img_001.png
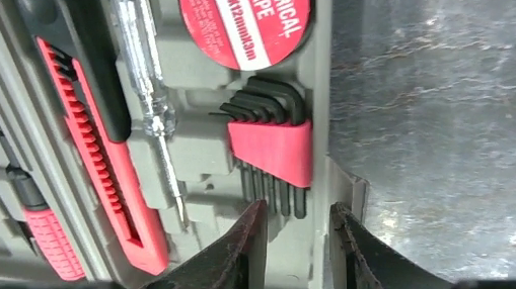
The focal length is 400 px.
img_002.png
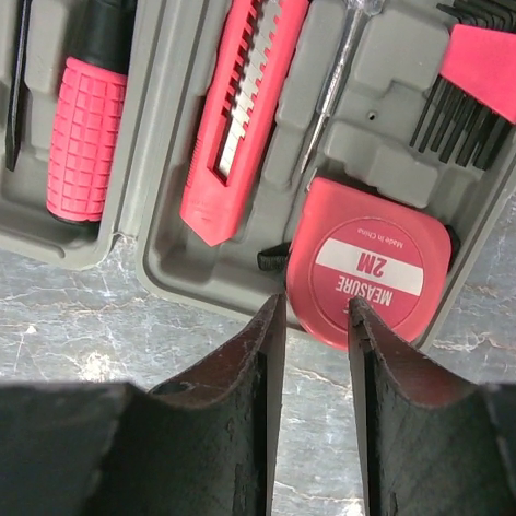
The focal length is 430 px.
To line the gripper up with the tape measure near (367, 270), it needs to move 0.019m to the right.
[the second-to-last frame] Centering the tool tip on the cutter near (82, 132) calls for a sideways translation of 0.092m to the left.
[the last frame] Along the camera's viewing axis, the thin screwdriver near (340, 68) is 0.146m out.
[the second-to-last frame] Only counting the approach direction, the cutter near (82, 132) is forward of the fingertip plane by 0.038m.
